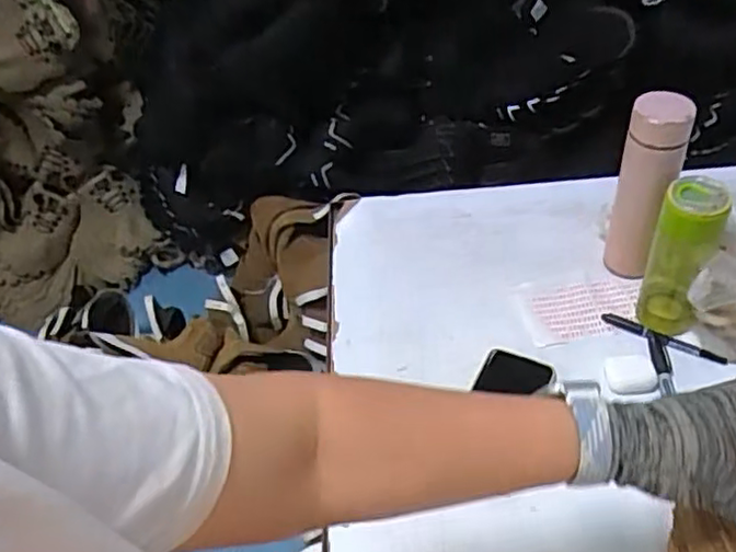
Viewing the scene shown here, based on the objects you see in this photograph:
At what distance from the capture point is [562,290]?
0.884 metres

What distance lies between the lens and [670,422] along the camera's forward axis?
0.453 m

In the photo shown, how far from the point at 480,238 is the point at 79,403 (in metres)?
0.773

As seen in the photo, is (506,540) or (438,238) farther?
(438,238)

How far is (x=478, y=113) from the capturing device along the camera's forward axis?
68.54 inches

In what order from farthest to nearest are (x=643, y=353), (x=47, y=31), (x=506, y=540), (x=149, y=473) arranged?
(x=47, y=31)
(x=643, y=353)
(x=506, y=540)
(x=149, y=473)

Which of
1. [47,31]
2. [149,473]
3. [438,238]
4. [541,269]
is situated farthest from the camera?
[47,31]

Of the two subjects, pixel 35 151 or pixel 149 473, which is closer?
pixel 149 473

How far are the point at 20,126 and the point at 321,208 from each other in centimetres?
98.4

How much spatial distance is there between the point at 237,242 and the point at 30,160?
65.0 centimetres

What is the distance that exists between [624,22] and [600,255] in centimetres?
104.7

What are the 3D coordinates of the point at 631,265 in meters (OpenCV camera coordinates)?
(0.334, -0.013, 0.876)

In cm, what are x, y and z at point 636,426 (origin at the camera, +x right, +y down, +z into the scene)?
(17.6, 9.8, 45.2)

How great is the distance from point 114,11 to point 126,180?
495 mm

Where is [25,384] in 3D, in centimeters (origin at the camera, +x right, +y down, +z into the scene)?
(-12.1, 3.9, 25.9)

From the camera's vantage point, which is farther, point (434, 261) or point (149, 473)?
point (434, 261)

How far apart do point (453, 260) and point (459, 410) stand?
0.556 metres

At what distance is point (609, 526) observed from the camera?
66.2 cm

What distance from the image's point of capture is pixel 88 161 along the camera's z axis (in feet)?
6.967

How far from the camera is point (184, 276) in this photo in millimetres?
2189

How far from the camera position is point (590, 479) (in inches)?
17.76

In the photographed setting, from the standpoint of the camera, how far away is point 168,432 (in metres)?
0.304

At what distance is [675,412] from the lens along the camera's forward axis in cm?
45.9
